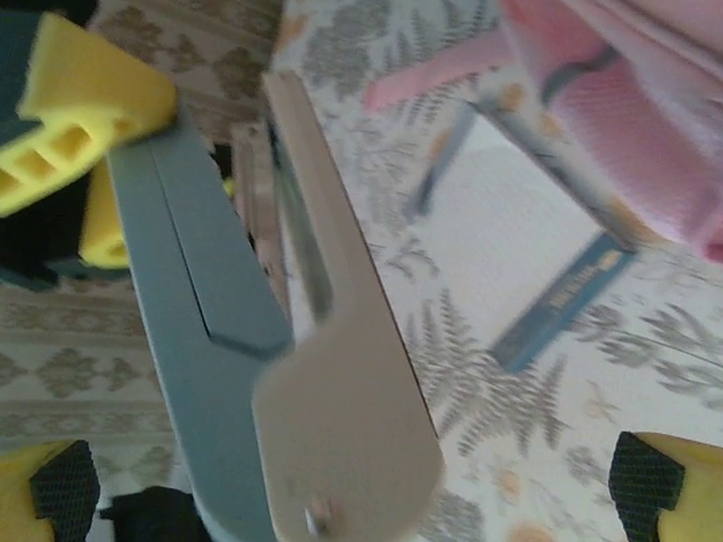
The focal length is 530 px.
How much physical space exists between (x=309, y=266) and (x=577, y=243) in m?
0.18

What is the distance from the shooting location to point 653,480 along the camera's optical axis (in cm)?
8.4

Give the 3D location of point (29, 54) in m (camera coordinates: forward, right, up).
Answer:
(0.135, -0.089, 0.058)

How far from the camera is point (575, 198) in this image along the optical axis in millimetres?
271

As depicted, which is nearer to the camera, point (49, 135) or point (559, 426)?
point (49, 135)

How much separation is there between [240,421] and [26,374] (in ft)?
2.17

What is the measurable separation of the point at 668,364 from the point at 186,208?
215 mm

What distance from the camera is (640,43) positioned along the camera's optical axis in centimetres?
16.2

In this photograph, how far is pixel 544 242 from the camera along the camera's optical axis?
0.28 m

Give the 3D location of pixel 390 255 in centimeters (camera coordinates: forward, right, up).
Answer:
(40.6, 2.2, 1.2)

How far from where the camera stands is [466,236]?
0.33 meters

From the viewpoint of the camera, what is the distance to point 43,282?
19.1 centimetres

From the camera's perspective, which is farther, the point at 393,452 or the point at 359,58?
the point at 359,58

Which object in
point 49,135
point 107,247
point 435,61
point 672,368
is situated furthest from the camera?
point 435,61

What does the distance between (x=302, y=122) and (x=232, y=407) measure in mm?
88

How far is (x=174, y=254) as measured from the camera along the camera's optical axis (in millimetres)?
125

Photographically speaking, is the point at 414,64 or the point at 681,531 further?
the point at 414,64

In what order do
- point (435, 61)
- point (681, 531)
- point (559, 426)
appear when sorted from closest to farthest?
point (681, 531)
point (559, 426)
point (435, 61)

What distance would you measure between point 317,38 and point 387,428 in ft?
1.74

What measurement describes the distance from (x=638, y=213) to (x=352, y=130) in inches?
12.66

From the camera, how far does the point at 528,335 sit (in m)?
0.28

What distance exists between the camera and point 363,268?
0.12 m

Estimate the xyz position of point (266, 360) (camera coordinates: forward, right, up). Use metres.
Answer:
(0.111, -0.020, -0.019)
